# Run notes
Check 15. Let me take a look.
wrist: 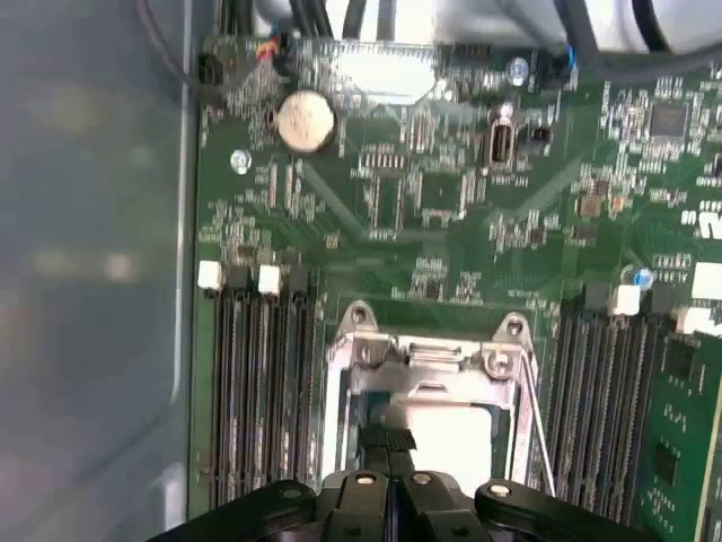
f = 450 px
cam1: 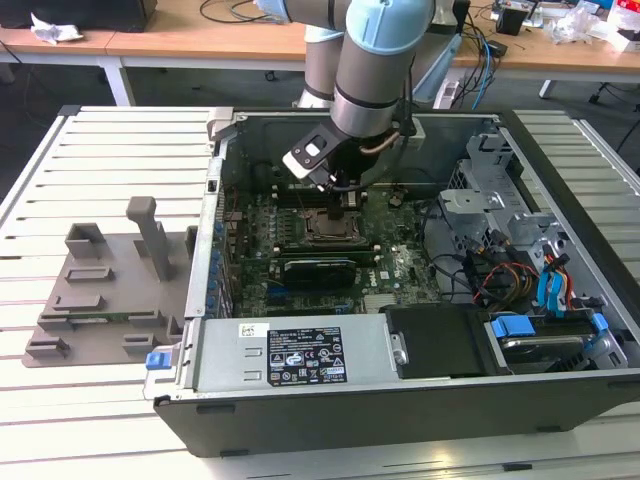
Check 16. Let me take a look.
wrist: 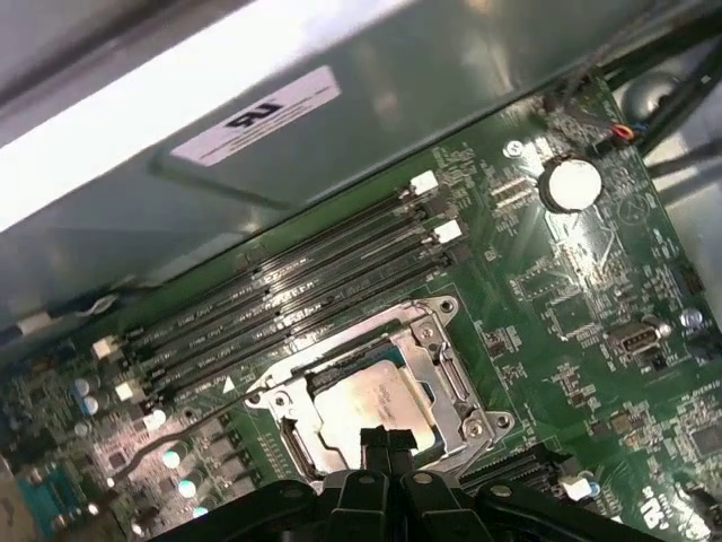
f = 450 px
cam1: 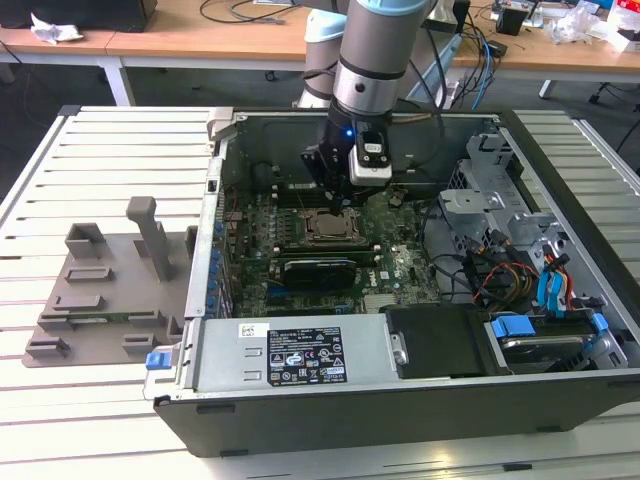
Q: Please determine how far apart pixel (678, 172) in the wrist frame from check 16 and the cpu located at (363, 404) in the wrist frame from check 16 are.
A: It comes to 0.172 m.
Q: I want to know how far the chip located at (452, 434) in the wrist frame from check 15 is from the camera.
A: The chip located at (452, 434) in the wrist frame from check 15 sits about 0.156 m away.
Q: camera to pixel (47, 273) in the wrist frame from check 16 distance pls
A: That's 0.116 m.
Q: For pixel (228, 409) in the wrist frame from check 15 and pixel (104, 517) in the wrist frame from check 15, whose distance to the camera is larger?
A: pixel (228, 409) in the wrist frame from check 15
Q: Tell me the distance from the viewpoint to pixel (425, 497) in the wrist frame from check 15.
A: It's about 0.103 m away.
